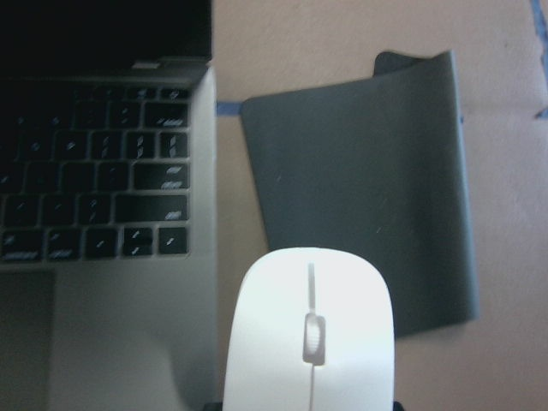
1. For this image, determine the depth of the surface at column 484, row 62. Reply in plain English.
29.1 centimeters or so.
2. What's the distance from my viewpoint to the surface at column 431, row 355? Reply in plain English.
Somewhere near 24.2 centimeters.
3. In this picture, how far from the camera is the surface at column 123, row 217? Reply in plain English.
The camera is 22.6 centimeters from the surface at column 123, row 217.
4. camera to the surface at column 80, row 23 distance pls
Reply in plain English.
Looks like 19.9 centimeters.
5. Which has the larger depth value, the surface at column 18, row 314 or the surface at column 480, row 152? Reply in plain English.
The surface at column 480, row 152 is more distant.
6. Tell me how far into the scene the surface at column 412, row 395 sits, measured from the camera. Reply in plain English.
Estimated at 23.5 centimeters.
